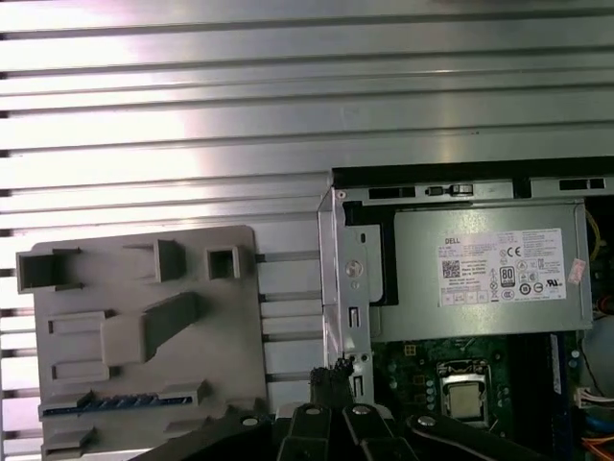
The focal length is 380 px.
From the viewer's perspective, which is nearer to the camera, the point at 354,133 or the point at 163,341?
the point at 163,341

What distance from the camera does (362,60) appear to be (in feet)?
1.27

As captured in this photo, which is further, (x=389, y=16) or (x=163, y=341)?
(x=389, y=16)

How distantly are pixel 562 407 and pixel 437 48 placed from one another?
366 mm

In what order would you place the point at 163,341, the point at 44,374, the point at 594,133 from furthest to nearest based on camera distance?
1. the point at 594,133
2. the point at 44,374
3. the point at 163,341

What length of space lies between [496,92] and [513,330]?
271 mm

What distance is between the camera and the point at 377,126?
385mm

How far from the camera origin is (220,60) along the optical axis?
0.38 metres

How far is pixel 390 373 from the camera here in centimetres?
36.4

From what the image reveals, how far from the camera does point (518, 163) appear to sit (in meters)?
0.21

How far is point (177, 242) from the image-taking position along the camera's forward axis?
37.2cm

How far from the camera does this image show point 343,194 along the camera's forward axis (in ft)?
0.71

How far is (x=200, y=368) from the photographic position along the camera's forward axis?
369mm

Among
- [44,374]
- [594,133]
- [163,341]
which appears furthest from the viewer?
[594,133]

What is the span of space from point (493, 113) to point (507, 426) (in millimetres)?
311

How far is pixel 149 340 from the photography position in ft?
0.79

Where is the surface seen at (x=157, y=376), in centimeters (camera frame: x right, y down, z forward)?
(-14.4, 13.7, 36.7)

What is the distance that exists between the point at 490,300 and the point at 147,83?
1.207ft

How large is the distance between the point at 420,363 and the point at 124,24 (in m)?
0.45

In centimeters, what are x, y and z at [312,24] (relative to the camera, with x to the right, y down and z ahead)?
(0.7, -21.6, 38.7)

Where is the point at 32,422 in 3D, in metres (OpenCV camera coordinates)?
(-0.269, 0.183, 0.369)

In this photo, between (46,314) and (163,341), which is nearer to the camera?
(163,341)

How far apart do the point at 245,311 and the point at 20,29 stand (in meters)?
0.37
